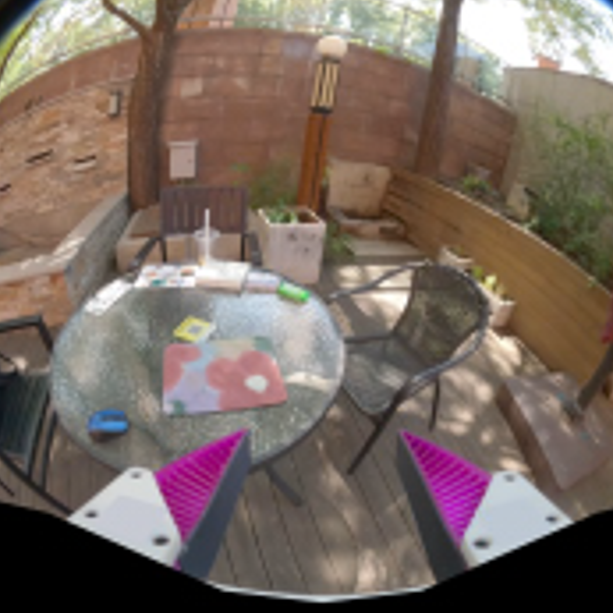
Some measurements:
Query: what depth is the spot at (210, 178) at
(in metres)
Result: 3.41 metres.
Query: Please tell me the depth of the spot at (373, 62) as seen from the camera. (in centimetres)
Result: Its depth is about 296 centimetres.
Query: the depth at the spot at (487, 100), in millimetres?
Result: Looks like 3516 millimetres.
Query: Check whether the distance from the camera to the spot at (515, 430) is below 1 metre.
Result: No.
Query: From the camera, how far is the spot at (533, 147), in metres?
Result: About 3.58 metres.
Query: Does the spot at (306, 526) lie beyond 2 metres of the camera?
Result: No.
